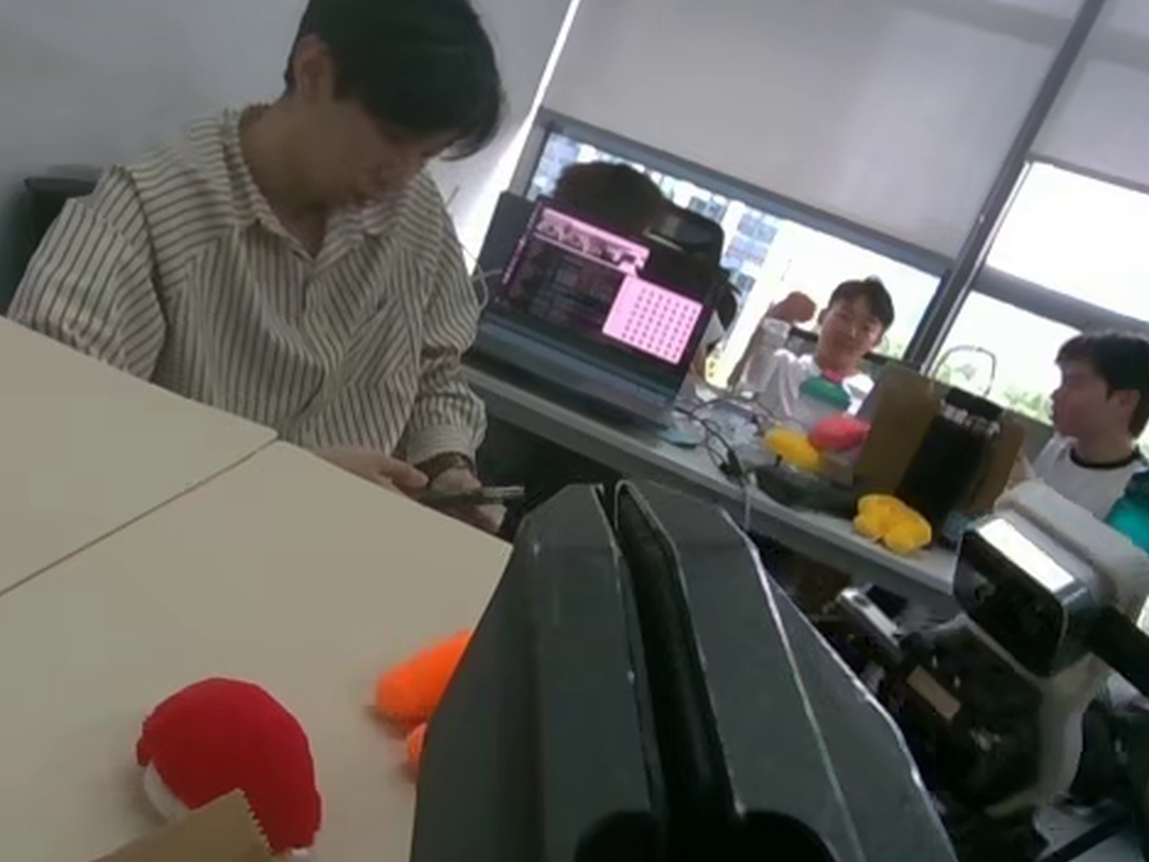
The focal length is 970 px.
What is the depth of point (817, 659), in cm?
6.9
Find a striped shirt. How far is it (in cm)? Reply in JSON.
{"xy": [170, 273], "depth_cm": 93.7}
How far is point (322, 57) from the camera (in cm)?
89.6
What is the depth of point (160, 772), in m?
0.339
